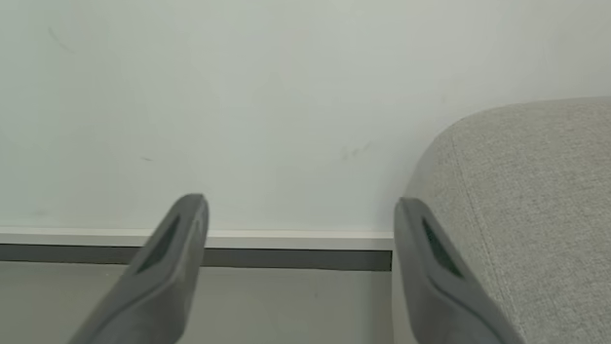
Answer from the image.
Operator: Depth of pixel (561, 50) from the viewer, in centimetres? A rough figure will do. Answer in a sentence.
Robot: The depth of pixel (561, 50) is 53 cm.
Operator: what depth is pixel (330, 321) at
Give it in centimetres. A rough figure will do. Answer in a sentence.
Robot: The distance from the camera to pixel (330, 321) is 66 cm.
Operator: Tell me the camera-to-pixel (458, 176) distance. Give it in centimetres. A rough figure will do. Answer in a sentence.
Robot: Along the camera's viewing axis, pixel (458, 176) is 36 cm out.
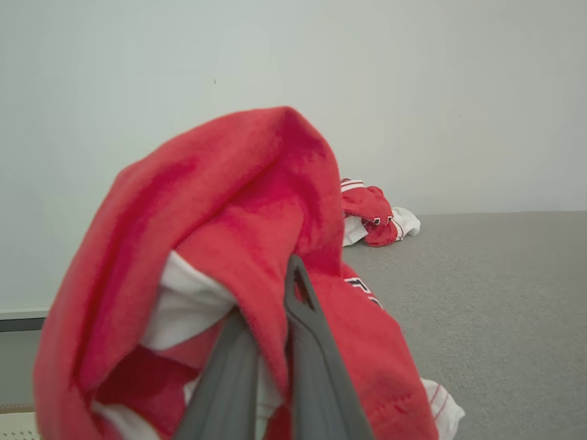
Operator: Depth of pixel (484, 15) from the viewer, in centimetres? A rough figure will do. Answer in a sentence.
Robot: The depth of pixel (484, 15) is 67 cm.
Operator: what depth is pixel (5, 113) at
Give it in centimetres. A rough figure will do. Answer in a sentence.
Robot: The distance from the camera to pixel (5, 113) is 56 cm.
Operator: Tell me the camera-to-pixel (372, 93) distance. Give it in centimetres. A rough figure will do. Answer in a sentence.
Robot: Along the camera's viewing axis, pixel (372, 93) is 69 cm out.
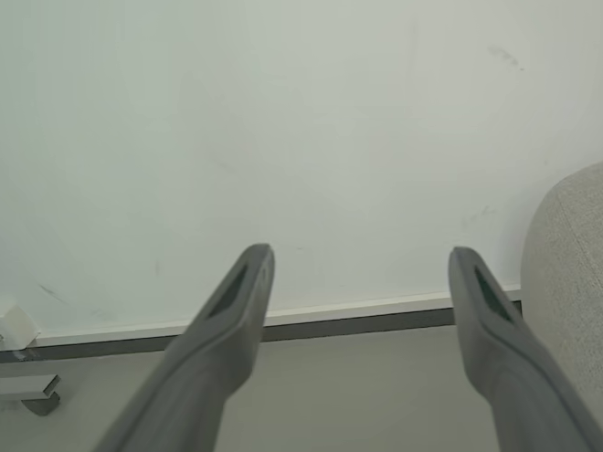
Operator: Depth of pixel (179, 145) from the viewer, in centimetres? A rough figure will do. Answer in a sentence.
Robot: The depth of pixel (179, 145) is 71 cm.
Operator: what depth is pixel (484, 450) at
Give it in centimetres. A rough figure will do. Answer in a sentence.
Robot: The distance from the camera to pixel (484, 450) is 55 cm.
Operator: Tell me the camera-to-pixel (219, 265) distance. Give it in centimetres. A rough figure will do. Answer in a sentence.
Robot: Along the camera's viewing axis, pixel (219, 265) is 82 cm out.
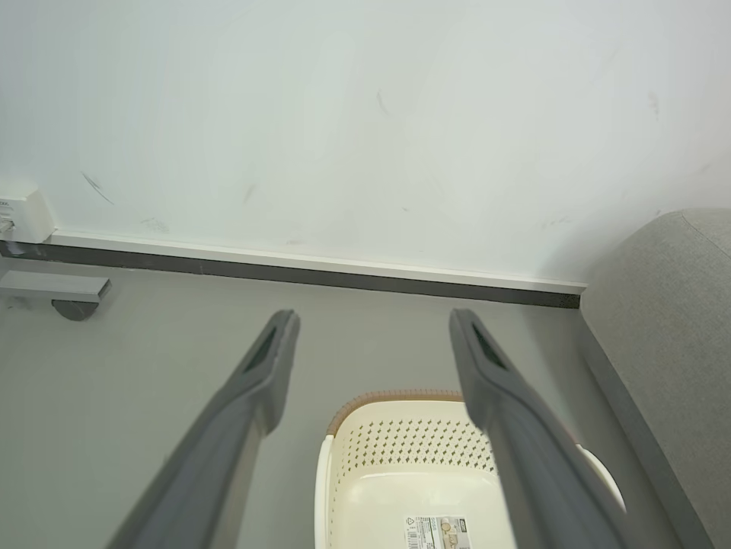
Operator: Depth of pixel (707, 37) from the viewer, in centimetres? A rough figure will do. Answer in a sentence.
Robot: The depth of pixel (707, 37) is 53 cm.
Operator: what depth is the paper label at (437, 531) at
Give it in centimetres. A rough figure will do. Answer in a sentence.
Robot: The distance from the camera to the paper label at (437, 531) is 46 cm.
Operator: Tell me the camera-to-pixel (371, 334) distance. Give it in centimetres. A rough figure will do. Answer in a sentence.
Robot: Along the camera's viewing axis, pixel (371, 334) is 72 cm out.
